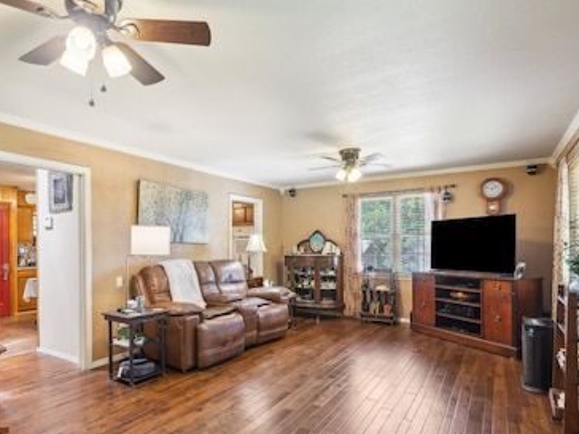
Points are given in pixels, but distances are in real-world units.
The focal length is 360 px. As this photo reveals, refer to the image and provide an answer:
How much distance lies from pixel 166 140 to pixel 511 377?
14.9 feet

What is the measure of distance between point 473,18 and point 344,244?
4902 mm

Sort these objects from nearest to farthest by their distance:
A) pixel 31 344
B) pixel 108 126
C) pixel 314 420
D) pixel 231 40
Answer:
pixel 231 40 < pixel 314 420 < pixel 108 126 < pixel 31 344

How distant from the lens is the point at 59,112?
3.27 metres

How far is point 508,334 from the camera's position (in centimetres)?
439

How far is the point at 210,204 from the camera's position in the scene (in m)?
5.76

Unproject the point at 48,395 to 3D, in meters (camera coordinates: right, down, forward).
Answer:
(-2.20, 1.63, 2.99)

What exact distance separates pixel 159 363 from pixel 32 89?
9.42 feet

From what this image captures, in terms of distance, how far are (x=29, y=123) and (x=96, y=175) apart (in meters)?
0.80

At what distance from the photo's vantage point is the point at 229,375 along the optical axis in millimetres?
3550

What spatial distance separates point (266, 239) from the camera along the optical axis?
701 cm

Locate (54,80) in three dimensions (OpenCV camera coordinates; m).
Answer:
(-1.75, -1.00, 2.67)

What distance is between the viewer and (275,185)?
730cm

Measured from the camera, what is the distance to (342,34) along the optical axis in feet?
7.19

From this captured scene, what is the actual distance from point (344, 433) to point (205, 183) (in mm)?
4211

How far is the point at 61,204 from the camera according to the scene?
418 cm

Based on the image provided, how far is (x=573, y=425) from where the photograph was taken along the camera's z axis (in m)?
2.18

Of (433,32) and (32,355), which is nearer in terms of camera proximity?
(433,32)

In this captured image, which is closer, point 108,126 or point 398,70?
point 398,70

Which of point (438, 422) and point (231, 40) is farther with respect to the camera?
point (438, 422)

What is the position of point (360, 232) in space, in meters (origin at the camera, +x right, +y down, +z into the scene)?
(1.27, 0.34, 6.65)

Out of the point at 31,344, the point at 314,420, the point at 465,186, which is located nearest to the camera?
the point at 314,420

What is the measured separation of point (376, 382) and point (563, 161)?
132 inches
